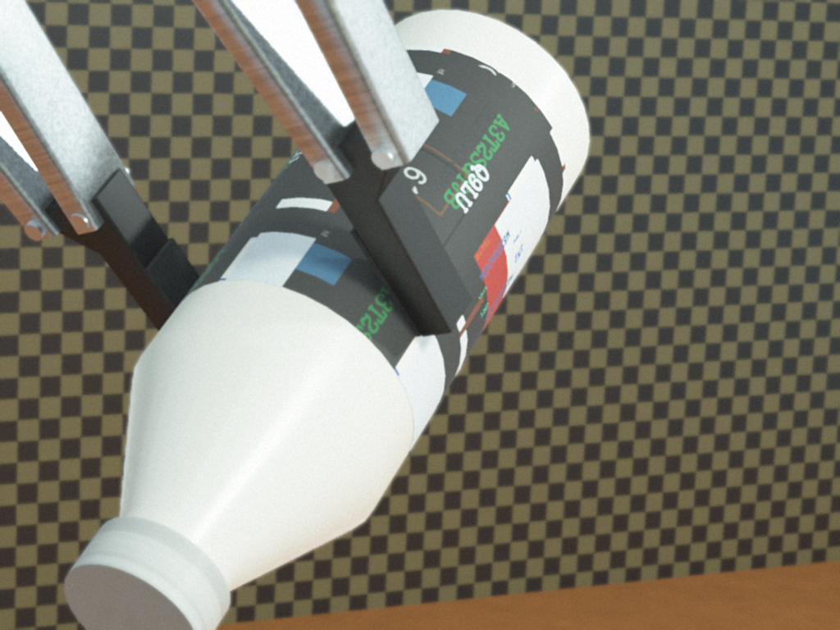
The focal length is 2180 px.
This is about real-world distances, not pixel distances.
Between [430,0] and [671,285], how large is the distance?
66.9 cm

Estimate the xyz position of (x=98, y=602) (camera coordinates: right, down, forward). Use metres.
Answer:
(-0.063, 0.056, 0.426)

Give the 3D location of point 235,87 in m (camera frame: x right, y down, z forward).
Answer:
(-0.278, -0.344, 3.295)

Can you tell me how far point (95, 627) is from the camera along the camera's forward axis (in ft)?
1.420

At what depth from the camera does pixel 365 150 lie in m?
0.426

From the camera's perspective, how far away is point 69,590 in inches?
16.83

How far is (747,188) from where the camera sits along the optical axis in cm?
372.7

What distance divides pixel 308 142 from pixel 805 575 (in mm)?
3543

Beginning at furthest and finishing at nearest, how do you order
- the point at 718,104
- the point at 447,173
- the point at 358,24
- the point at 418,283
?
1. the point at 718,104
2. the point at 447,173
3. the point at 418,283
4. the point at 358,24

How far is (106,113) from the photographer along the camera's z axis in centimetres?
321.6

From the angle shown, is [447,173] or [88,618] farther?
[447,173]

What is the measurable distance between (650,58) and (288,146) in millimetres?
654

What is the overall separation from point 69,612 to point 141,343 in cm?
42.9

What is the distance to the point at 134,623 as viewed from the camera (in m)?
0.425

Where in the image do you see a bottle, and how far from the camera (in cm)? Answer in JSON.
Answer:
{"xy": [323, 344], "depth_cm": 44.1}

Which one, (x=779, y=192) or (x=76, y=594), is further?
(x=779, y=192)

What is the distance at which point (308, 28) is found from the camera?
1.405 ft

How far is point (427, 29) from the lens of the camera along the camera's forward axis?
0.511m
